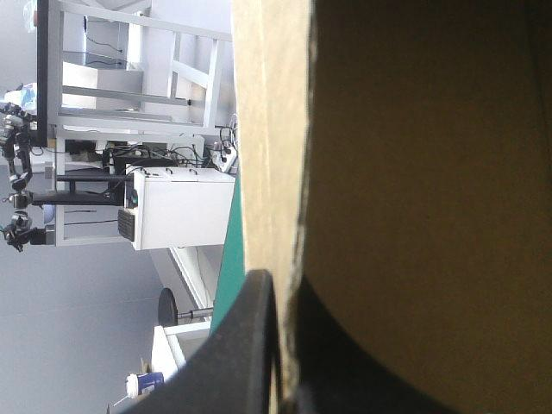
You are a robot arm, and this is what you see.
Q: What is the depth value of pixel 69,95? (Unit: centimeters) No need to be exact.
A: The depth is 312 cm.
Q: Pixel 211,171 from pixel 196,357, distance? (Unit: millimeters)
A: 2472 mm or so.
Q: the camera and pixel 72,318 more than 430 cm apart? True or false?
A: False.
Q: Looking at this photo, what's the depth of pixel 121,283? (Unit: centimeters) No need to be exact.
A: Pixel 121,283 sits about 326 cm away.
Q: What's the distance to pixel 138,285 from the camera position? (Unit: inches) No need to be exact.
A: Looks like 129 in.
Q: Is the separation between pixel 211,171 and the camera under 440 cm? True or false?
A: True.
